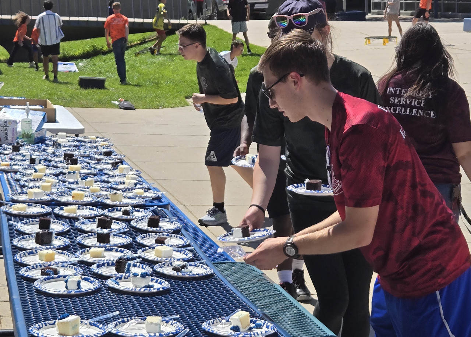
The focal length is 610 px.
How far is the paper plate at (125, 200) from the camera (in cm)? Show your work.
Endpoints: (100, 200), (145, 200)
Actual size ≈ 30.0 cm
Size in the image = 145 − 100 = 45 px
Depth = focal length × actual size / size in the image = 610 × 30.0 / 45 = 406.7 cm
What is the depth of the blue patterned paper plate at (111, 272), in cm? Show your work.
Endpoints: (90, 269), (151, 269)
Actual size ≈ 29.4 cm
Size in the image = 151 − 90 = 61 px
Depth = focal length × actual size / size in the image = 610 × 29.4 / 61 = 294.0 cm
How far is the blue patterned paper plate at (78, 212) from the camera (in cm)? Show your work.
Endpoints: (53, 210), (102, 212)
Actual size ≈ 30.6 cm
Size in the image = √((102 − 53)² + (212 − 210)²) = 49 px
Depth = focal length × actual size / size in the image = 610 × 30.6 / 49 = 380.9 cm
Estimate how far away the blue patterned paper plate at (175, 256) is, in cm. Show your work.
Endpoints: (137, 252), (193, 256)
Actual size ≈ 29.1 cm
Size in the image = √((193 − 137)² + (256 − 252)²) = 56 px
Depth = focal length × actual size / size in the image = 610 × 29.1 / 56 = 317.0 cm
